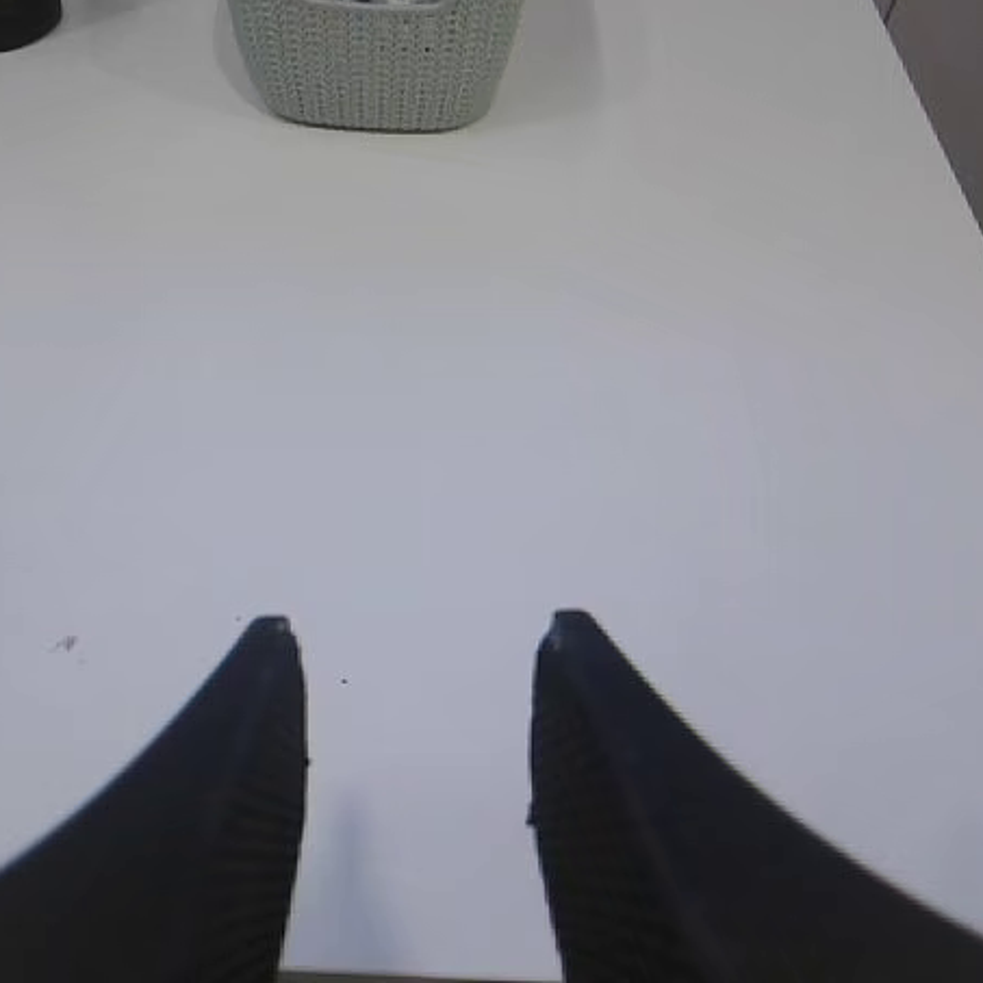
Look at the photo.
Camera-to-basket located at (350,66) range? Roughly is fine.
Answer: approximately 513 mm
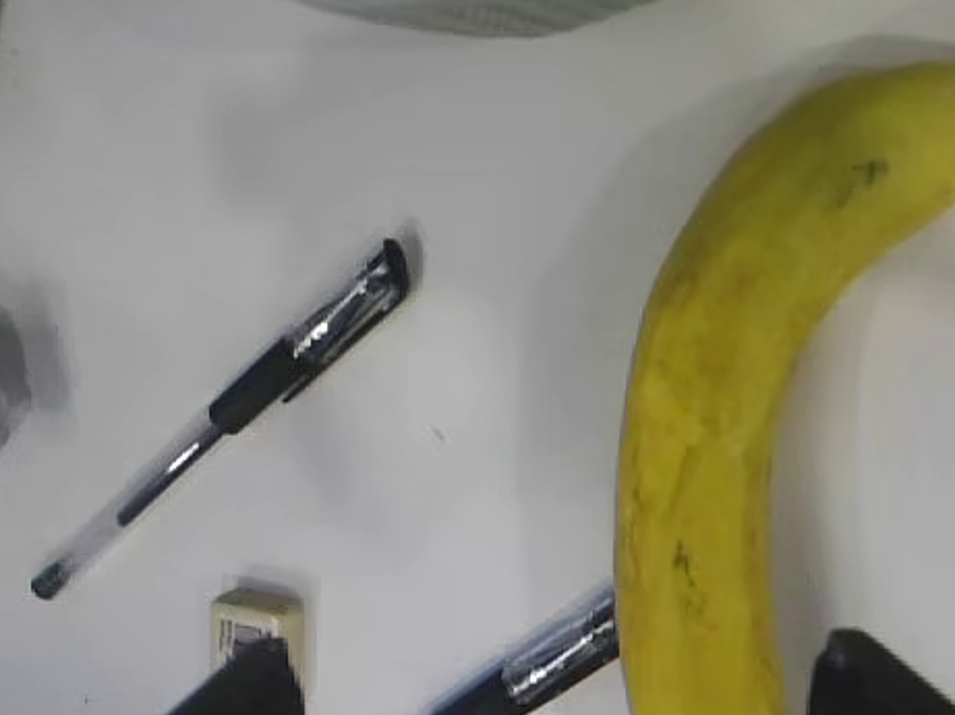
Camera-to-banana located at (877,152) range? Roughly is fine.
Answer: approximately 183 mm
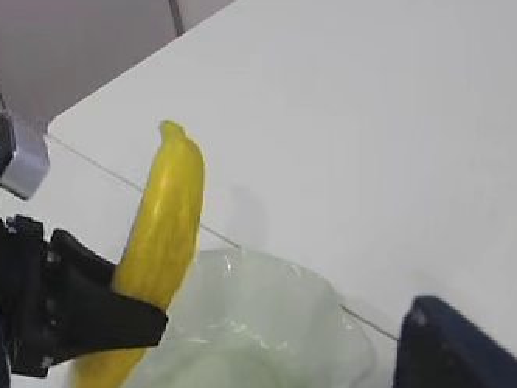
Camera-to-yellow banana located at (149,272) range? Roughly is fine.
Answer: approximately 449 mm
